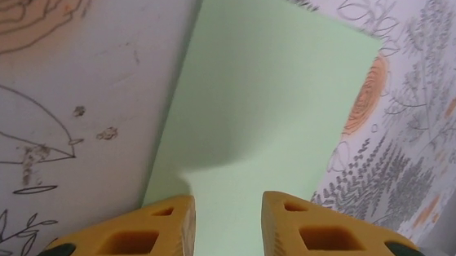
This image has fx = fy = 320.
Find the offset of the pale green paper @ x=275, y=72 from the fingertip point, expressed in the gripper frame.
(A) 15 mm right / 33 mm up / 24 mm forward (B) 15 mm right / 33 mm down / 24 mm forward
Answer: A
